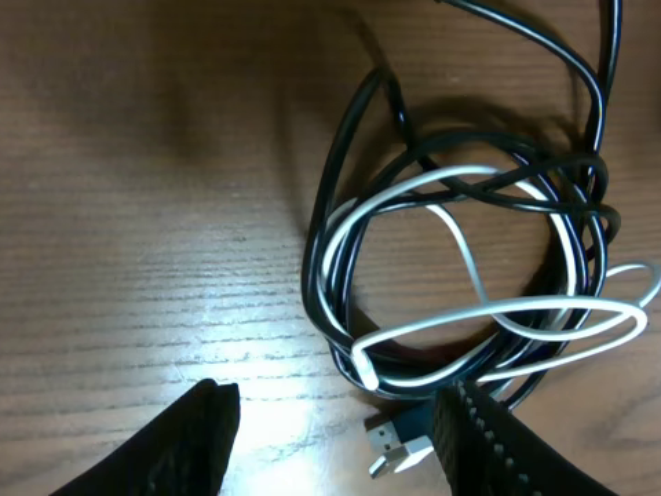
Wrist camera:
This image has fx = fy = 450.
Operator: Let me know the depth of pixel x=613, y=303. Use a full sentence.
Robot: From where the picture was taken, pixel x=613, y=303 is about 16.2 centimetres away.
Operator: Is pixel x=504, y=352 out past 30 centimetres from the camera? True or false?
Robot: False
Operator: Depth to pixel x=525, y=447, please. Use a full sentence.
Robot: From where the picture was taken, pixel x=525, y=447 is about 6.6 centimetres away.
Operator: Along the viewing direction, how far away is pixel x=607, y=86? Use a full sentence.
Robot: From the lens, pixel x=607, y=86 is about 17.1 centimetres away.
